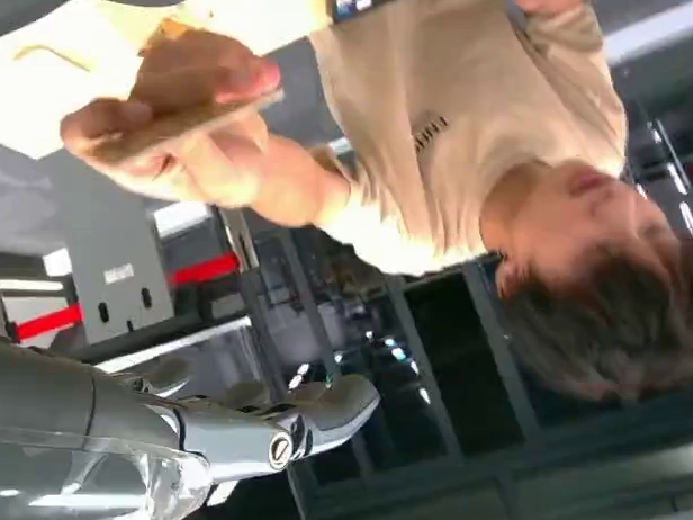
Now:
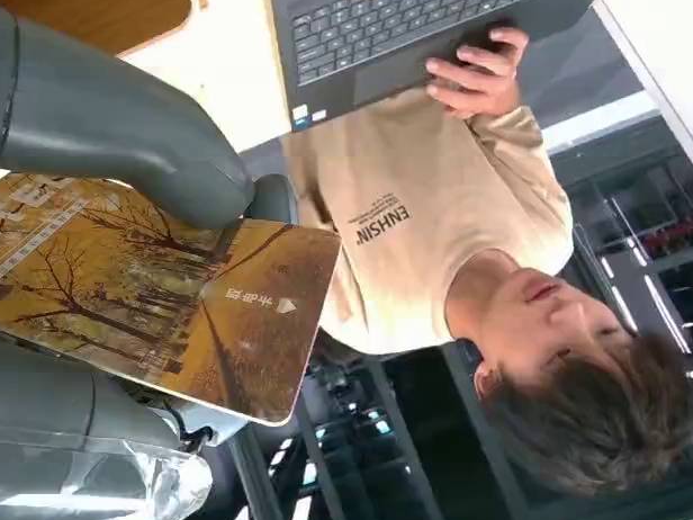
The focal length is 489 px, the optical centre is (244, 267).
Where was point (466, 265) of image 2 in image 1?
[505, 174]
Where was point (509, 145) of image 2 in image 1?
[563, 49]
